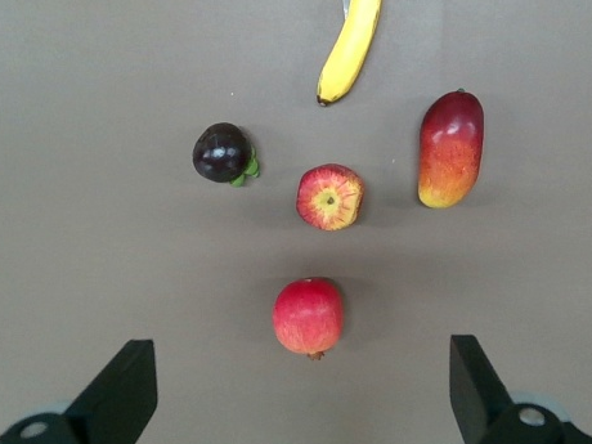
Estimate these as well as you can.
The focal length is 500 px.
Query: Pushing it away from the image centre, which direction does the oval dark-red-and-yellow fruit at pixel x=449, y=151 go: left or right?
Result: Right
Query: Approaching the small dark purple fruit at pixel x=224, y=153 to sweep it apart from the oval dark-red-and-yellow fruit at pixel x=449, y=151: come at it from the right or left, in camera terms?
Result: Right
